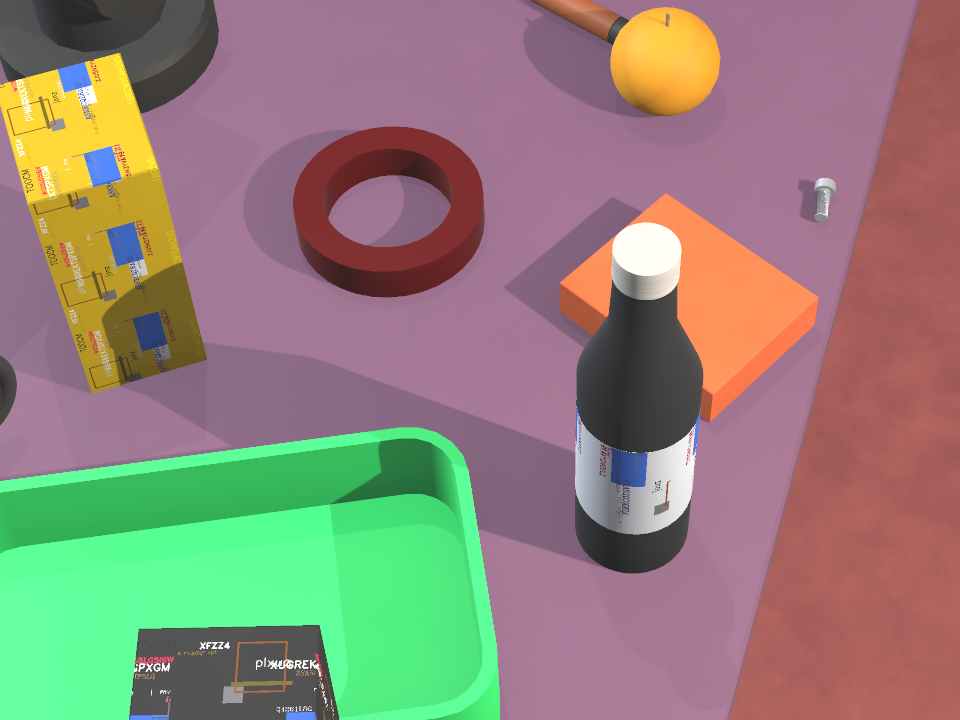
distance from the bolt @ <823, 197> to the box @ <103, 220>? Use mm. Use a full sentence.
The 3D distance between the bolt @ <823, 197> and the box @ <103, 220> comes to 426 mm.
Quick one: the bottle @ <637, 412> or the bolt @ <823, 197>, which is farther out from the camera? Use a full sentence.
Of the bolt @ <823, 197> and the bottle @ <637, 412>, the more remote from the camera is the bolt.
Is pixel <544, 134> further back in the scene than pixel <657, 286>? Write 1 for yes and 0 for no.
1
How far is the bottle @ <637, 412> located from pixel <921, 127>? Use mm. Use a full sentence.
The distance from the bottle @ <637, 412> to pixel <921, 127> is 1385 mm.
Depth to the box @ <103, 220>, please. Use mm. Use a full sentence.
Relative to the camera, the box @ <103, 220> sits at a depth of 989 mm.
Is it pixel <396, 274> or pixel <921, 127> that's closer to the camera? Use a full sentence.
Between pixel <396, 274> and pixel <921, 127>, the one closer to the camera is pixel <396, 274>.
